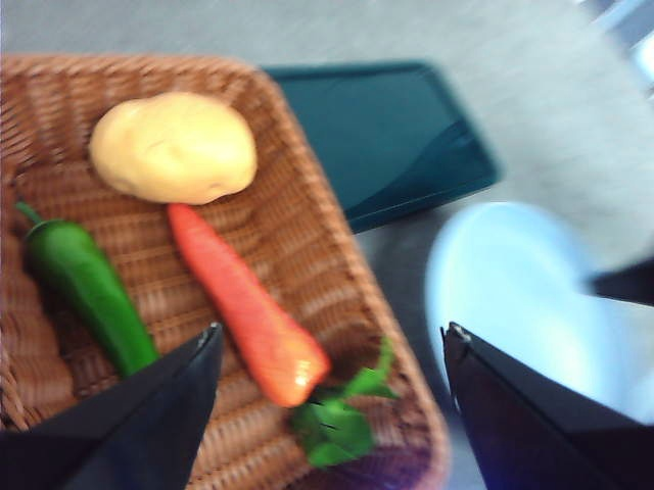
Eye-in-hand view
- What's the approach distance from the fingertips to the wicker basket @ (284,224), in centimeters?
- 18.4 centimeters
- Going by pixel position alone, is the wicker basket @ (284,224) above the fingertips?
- Yep
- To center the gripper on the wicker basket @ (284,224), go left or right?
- Left
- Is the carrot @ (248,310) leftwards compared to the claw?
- Yep
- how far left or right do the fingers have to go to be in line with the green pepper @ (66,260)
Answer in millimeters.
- Left by 134 millimeters
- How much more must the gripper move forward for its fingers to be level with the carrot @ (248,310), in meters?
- 0.118 meters
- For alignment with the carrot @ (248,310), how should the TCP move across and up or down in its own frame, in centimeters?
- Left by 4.9 centimeters; down by 5.5 centimeters
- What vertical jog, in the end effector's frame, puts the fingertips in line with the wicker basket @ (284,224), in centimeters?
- Down by 2.4 centimeters
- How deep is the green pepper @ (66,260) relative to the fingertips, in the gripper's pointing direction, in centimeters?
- 10.1 centimeters
